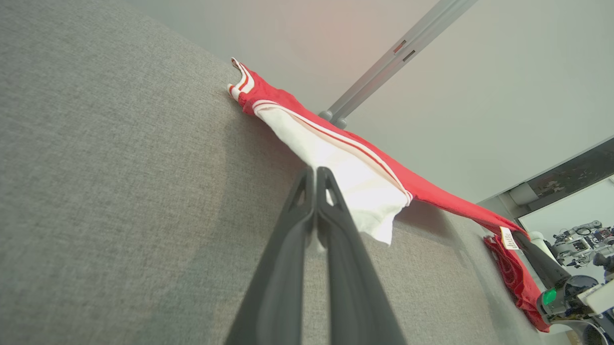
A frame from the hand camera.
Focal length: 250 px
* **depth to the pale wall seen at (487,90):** 0.703 m
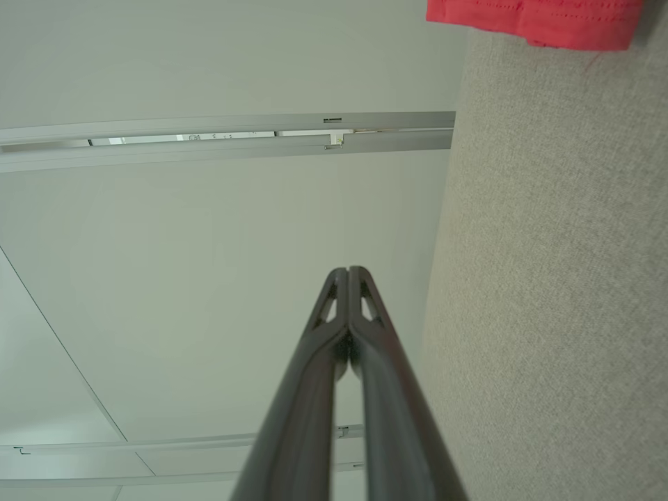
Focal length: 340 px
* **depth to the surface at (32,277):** 0.769 m
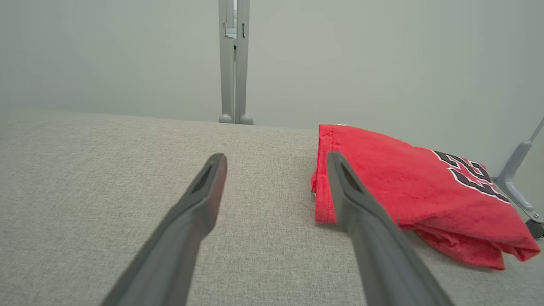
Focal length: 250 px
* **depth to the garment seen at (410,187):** 0.253 m
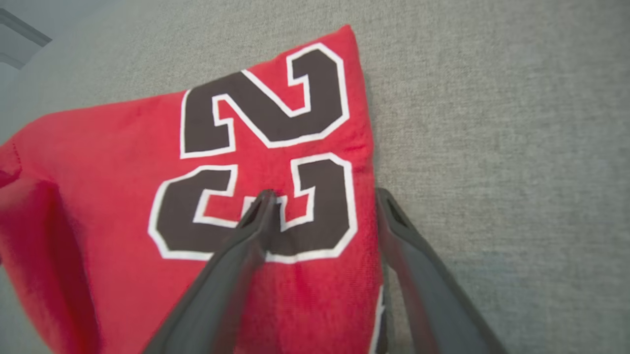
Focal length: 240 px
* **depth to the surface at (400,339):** 0.089 m
